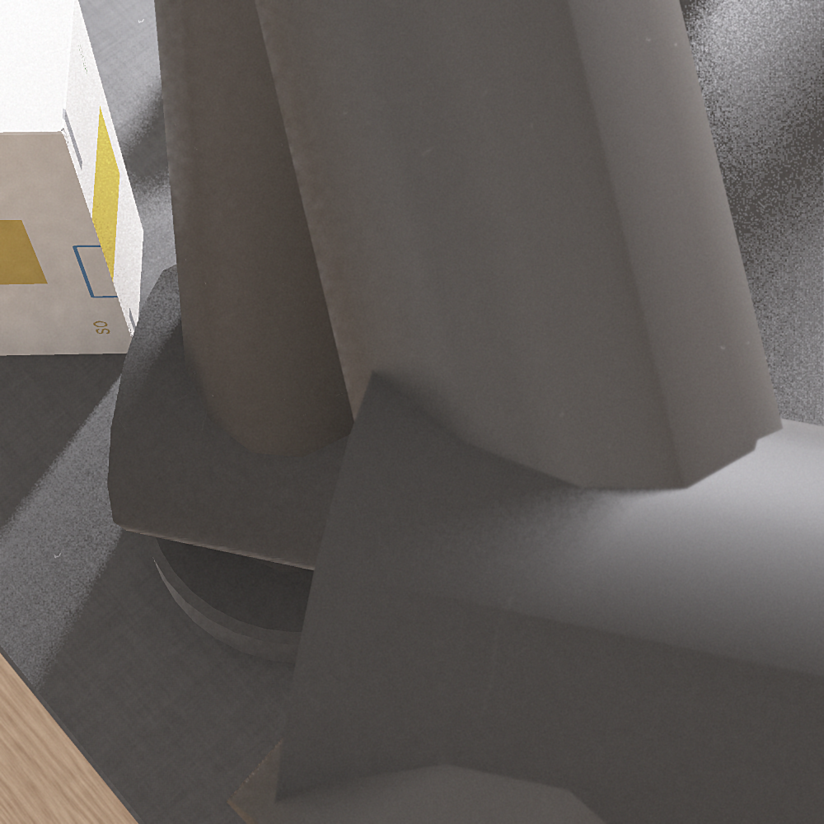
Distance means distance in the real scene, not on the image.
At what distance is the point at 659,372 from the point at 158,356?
0.318m

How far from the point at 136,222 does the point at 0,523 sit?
14.9cm

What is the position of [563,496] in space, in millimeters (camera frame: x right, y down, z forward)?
(26, 14, 273)

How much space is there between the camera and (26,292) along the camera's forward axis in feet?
2.201

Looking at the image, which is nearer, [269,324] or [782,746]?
[782,746]

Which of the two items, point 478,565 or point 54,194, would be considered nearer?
point 478,565

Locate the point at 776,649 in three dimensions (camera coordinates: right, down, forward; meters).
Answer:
(0.059, 0.039, 0.262)

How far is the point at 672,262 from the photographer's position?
28.3cm

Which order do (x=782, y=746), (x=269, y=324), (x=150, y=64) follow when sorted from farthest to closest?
(x=150, y=64) → (x=269, y=324) → (x=782, y=746)

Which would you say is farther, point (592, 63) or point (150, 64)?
point (150, 64)

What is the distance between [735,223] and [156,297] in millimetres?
304

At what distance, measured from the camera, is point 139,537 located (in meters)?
0.688

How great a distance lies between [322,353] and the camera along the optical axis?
20.42 inches

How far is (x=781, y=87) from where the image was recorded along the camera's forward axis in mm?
787

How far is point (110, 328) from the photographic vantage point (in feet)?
2.301

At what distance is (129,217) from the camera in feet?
2.332

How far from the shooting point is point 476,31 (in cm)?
27.6

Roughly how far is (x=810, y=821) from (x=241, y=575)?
0.406 meters

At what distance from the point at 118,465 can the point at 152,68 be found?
0.288 metres

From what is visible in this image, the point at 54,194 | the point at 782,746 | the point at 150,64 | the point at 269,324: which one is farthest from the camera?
the point at 150,64

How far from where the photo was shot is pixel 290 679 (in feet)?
2.173

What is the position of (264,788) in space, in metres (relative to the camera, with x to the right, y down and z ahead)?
(-0.026, 0.066, 0.283)

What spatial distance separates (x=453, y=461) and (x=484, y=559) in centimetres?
1.8
